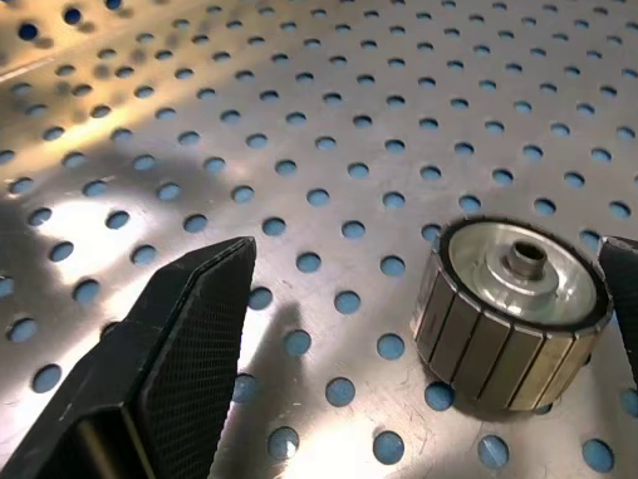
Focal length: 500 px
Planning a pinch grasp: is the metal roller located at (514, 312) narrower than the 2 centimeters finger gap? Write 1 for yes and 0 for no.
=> 0
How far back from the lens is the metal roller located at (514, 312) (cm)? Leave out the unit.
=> 9.5
